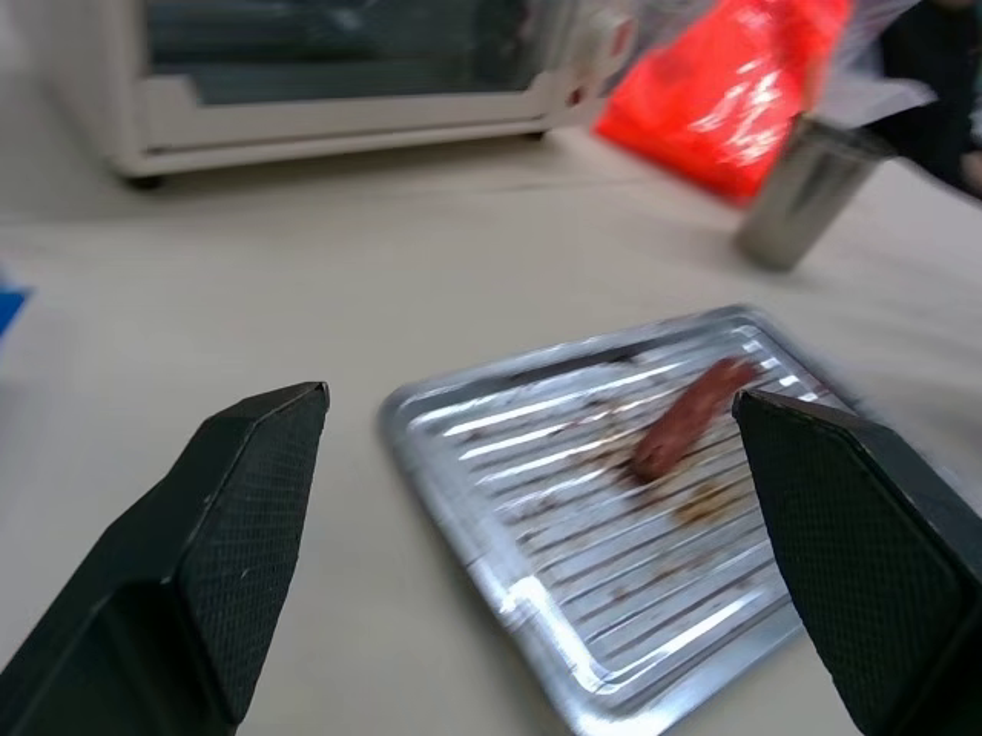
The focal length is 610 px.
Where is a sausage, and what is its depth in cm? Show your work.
Location: (680, 428)
Edges: (676, 402), (705, 429)
Size in pixels = sqrt((705 - 676)**2 + (429 - 402)**2) = 40 px
Real size ~ 1.6 cm
Distance = focal length * real size / size in pixels = 610 * 1.6 / 40 = 24.4 cm
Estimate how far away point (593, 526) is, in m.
0.213
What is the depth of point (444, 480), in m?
0.210
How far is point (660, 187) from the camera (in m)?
0.460
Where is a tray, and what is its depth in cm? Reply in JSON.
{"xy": [639, 594], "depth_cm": 19.8}
